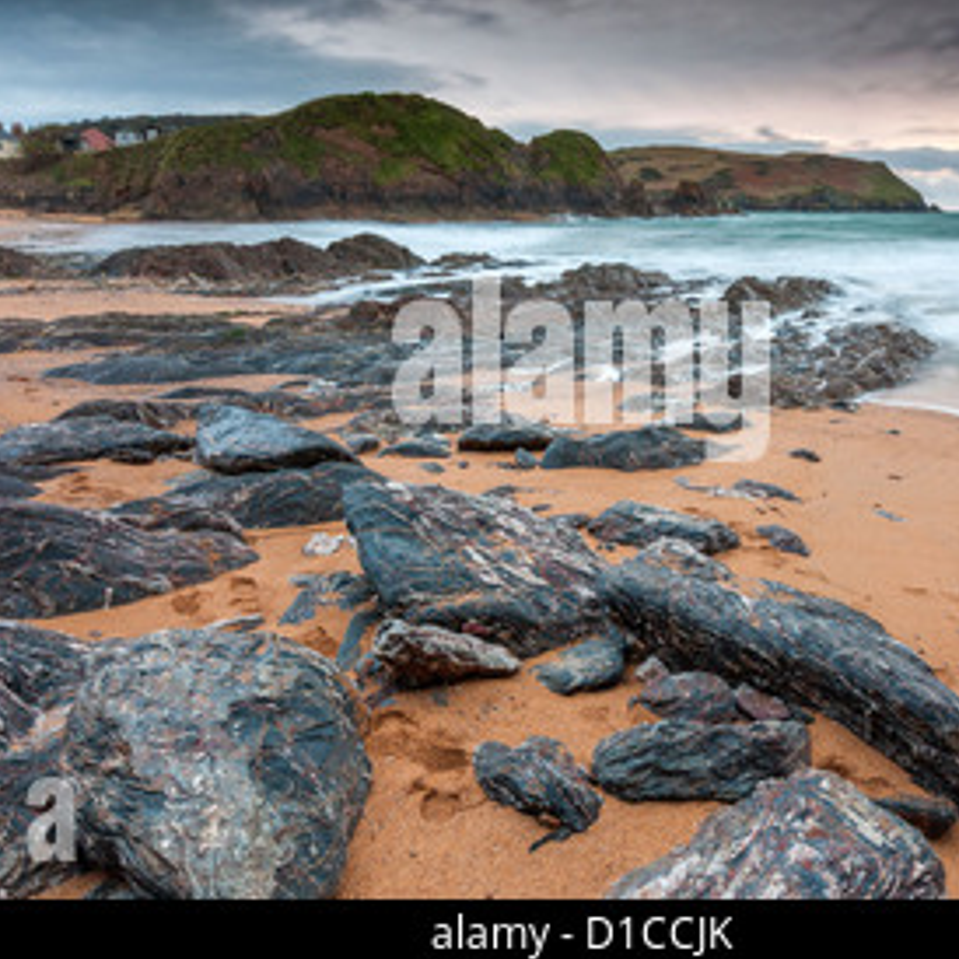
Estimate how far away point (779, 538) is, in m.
4.951
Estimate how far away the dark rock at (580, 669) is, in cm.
319.1
